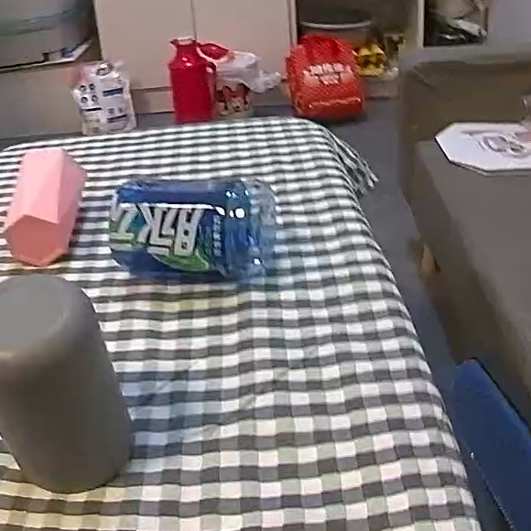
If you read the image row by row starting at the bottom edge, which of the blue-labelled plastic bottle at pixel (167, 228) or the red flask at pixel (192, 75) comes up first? The blue-labelled plastic bottle
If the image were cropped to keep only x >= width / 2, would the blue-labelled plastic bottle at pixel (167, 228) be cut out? Yes
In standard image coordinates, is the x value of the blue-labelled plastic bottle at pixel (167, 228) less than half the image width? Yes
